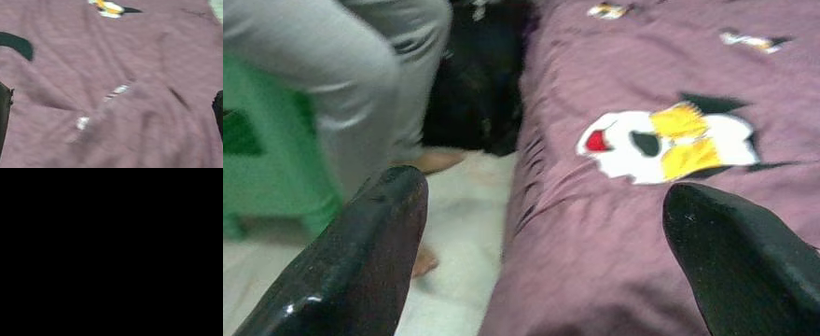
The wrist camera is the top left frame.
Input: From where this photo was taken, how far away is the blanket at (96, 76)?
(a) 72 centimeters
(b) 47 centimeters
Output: (b) 47 centimeters
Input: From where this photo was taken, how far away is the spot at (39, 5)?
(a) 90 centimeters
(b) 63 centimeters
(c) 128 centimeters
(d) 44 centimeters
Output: (b) 63 centimeters
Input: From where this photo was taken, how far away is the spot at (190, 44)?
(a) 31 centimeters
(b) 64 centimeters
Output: (b) 64 centimeters
